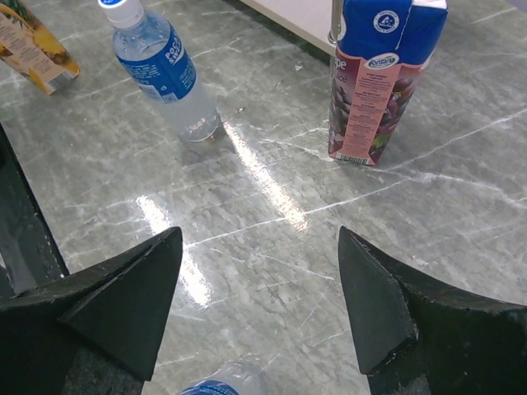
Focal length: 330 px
Prompt: Swinging the camera left or right: which one points it more away from the carton at column 389, row 37? Format: JSON
Response: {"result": "left"}

Prompt: If the gripper pulled the Pocari Sweat bottle at column 149, row 48 sideways toward itself, which way would the Pocari Sweat bottle at column 149, row 48 slide, left or right, from the camera's view? Format: JSON
Response: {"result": "right"}

Prompt: Would turning the camera right reduce the error in centring the Pocari Sweat bottle at column 149, row 48? Format: JSON
Response: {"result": "no"}

